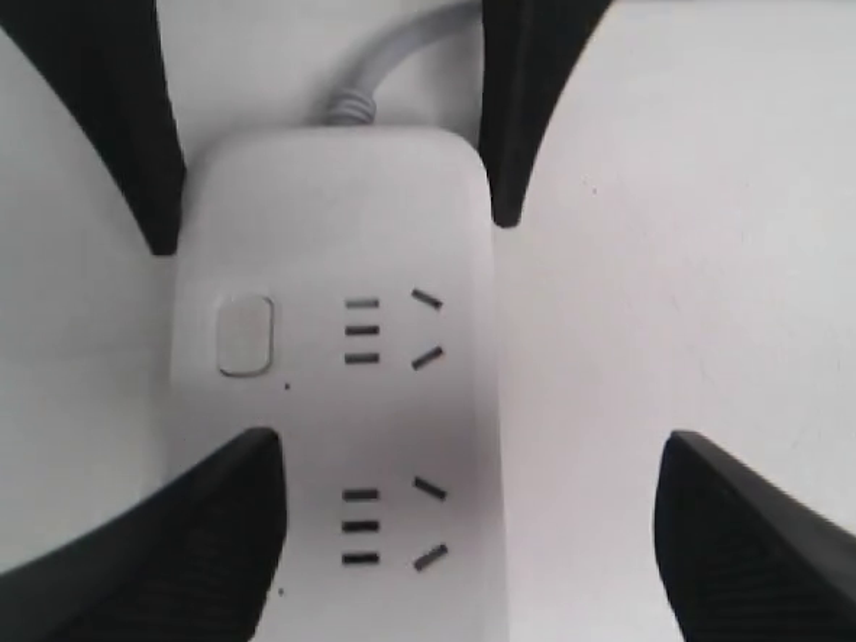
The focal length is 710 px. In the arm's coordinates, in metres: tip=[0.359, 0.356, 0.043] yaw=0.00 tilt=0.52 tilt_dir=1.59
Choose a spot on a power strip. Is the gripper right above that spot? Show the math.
Power strip: at (333, 310)
Where the gripper would land: (468, 503)
Gap right in the image: about -0.030 m
Gap up in the image: about 0.040 m
Image right, in the arm's axes = (cos(yaw), sin(yaw)) = (cos(0.00), sin(0.00)) = (1.000, 0.000)
Image up, in the arm's axes = (-sin(yaw), cos(yaw)) = (0.000, 1.000)
Move = gap right * image right + gap up * image up = -0.030 * (1.000, 0.000) + 0.040 * (0.000, 1.000) = (-0.030, 0.040) m
Target = tip + move = (0.359, 0.356) + (-0.030, 0.040) = (0.329, 0.396) m
Length of the move = sqrt((-0.030)^2 + 0.040^2) = 0.050 m
Lined up (within 0.02 m)? 0.050 >= 0.02, so no
